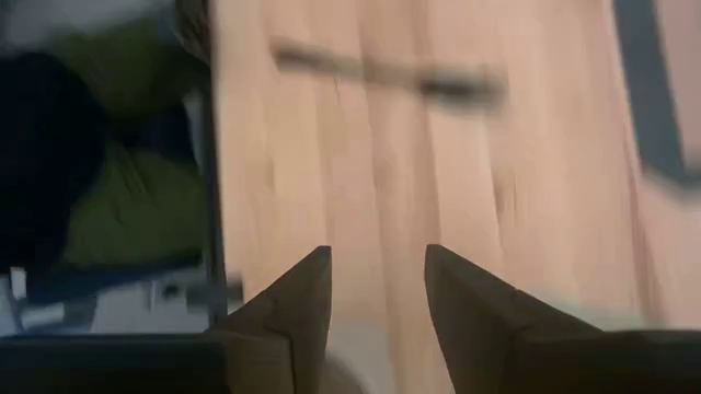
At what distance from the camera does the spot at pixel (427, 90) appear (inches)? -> 11.3 inches
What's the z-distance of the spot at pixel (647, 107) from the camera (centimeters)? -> 24.4 centimeters
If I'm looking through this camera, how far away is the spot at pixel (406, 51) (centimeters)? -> 29.3 centimeters
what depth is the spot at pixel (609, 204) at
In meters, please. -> 0.248 meters
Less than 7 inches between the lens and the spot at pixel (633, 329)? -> no
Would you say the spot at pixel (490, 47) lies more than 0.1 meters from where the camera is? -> yes
